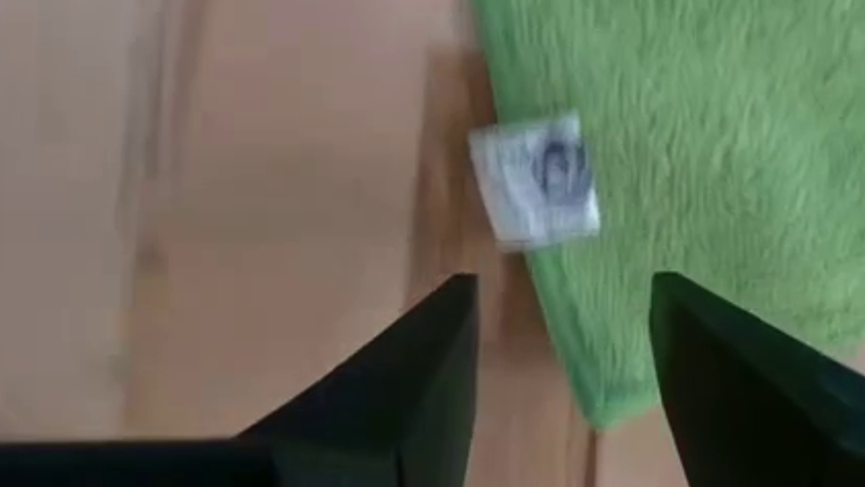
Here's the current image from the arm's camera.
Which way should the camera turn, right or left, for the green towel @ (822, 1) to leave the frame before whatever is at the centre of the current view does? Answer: Left
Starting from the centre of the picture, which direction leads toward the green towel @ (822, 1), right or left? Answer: Right
